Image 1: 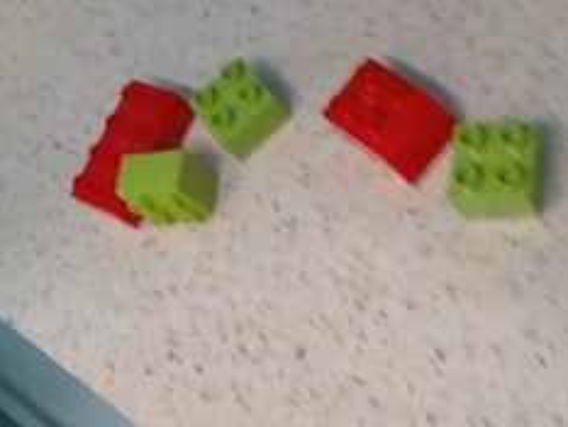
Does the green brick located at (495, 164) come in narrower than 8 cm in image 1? Yes.
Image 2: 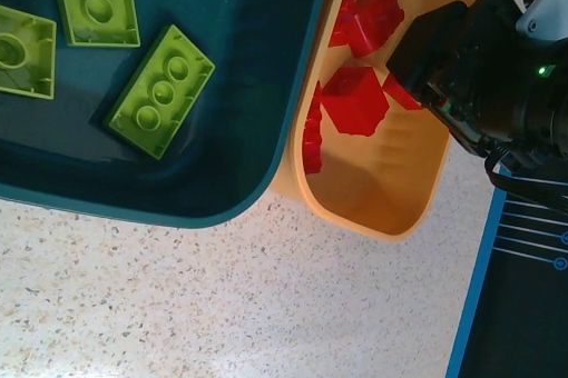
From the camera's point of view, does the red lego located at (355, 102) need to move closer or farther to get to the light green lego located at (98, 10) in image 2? Closer.
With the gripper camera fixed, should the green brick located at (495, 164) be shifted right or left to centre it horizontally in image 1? Left.
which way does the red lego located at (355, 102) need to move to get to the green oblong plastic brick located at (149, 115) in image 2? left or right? Left.
